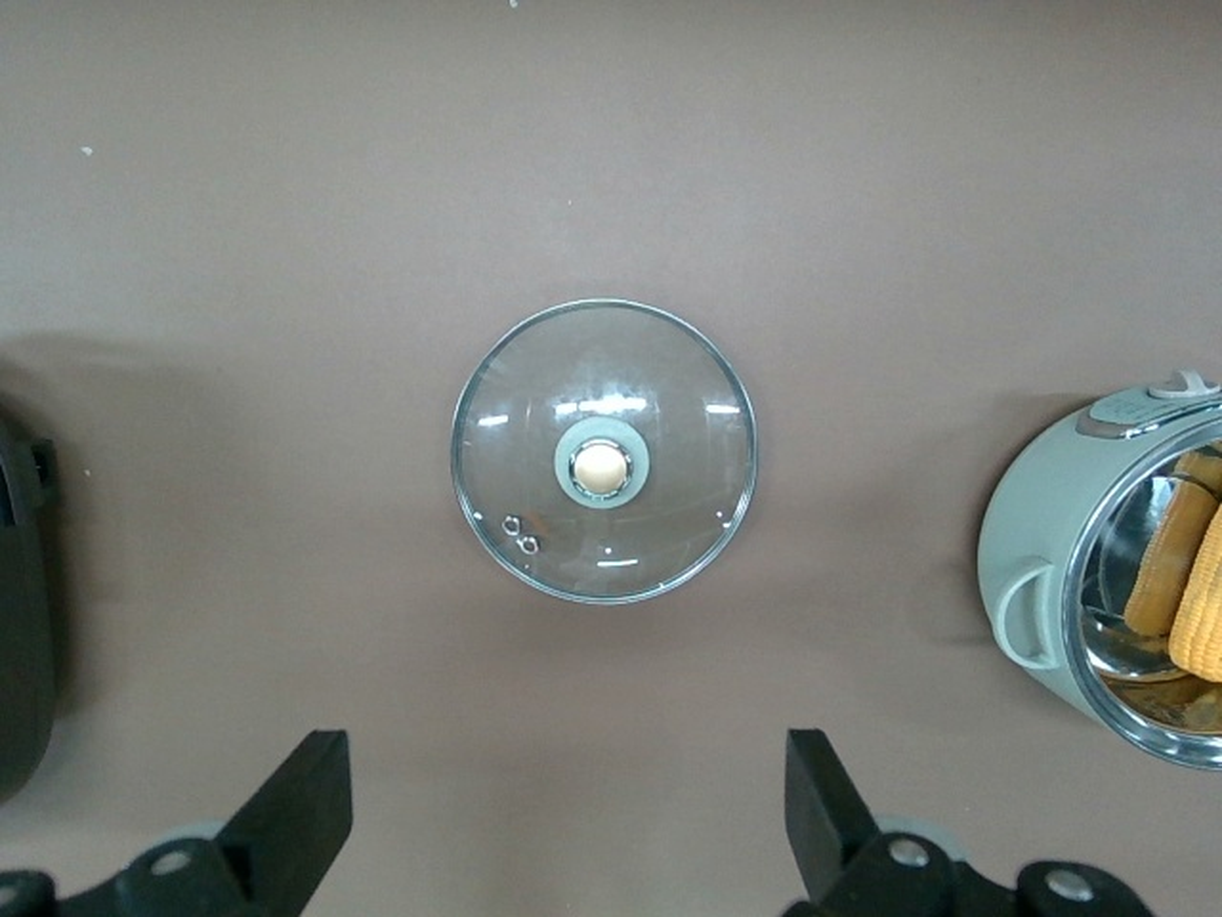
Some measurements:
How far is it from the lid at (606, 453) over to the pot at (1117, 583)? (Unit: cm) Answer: About 36.8 centimeters.
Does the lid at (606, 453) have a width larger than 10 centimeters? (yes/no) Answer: Yes.
